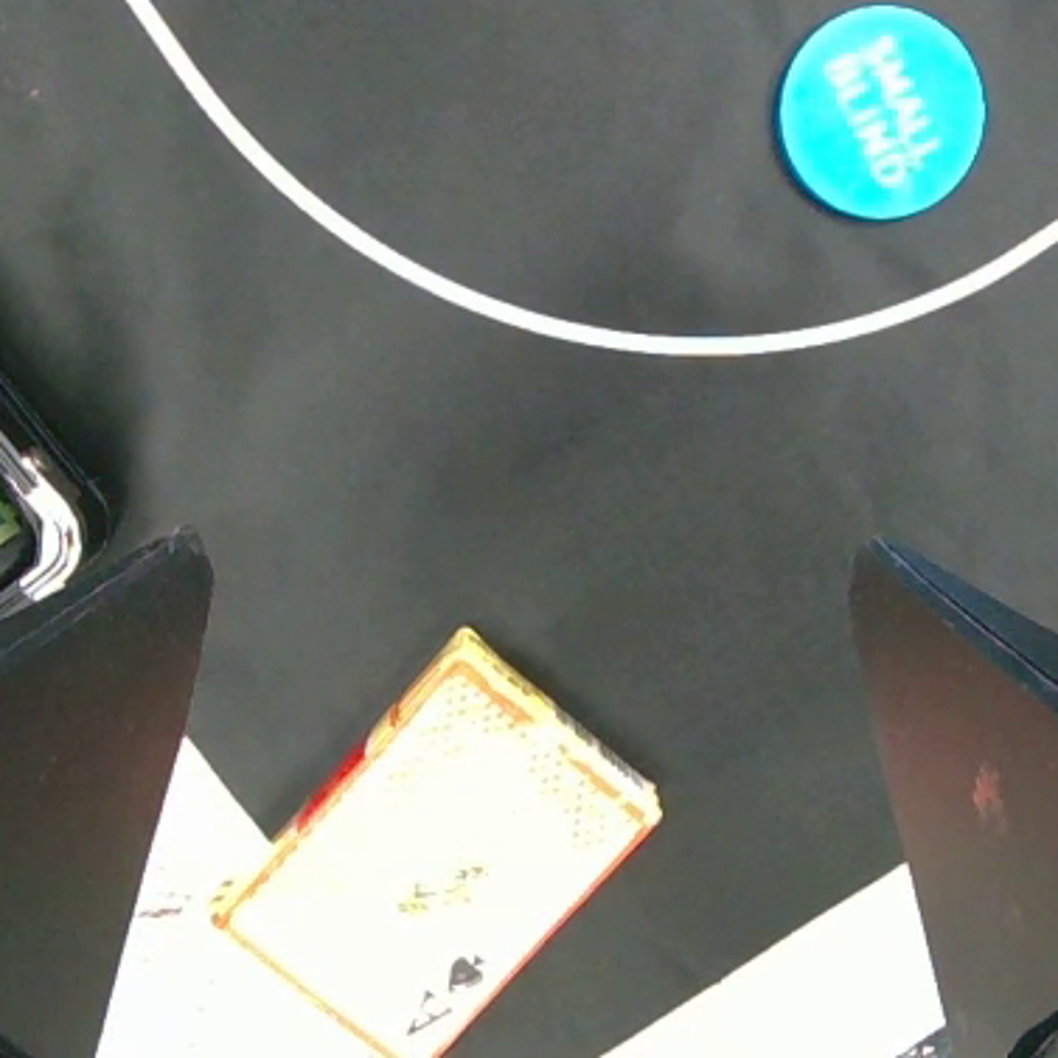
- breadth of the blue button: 2 inches
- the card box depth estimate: 10 inches
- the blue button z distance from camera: 10 inches
